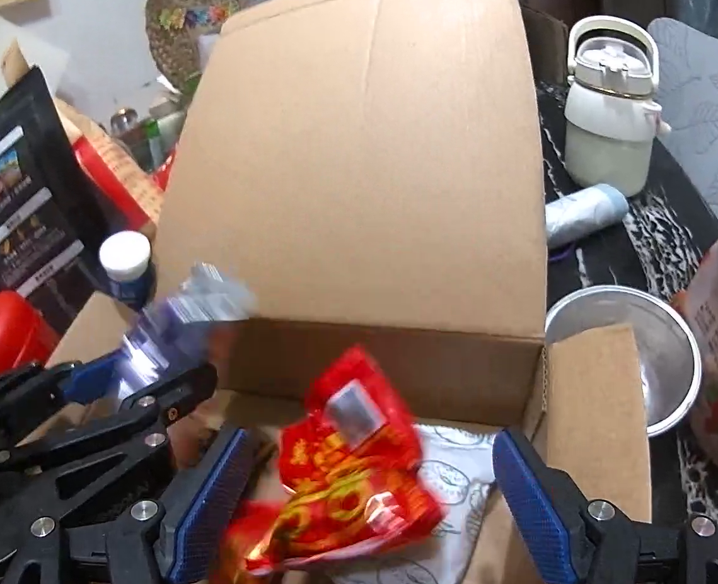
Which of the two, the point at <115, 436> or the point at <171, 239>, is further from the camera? the point at <171, 239>
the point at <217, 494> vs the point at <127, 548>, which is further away the point at <217, 494>
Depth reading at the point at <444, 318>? 16.4 cm
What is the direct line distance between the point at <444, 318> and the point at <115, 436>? 13.8 cm
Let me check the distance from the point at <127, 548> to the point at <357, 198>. 16.8 cm
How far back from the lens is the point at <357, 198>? 18.5 cm
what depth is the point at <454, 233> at 16.7 cm
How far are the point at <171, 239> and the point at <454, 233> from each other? 17.0 cm
